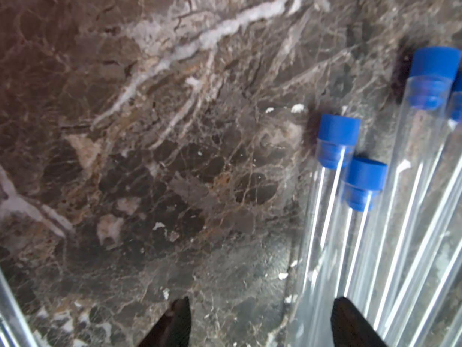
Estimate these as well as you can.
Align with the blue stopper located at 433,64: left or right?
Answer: Right.
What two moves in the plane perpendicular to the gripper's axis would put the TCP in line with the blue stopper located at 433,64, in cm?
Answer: 6.6 cm right / 7.7 cm up.
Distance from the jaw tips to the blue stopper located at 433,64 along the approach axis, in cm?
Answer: 3.8 cm.
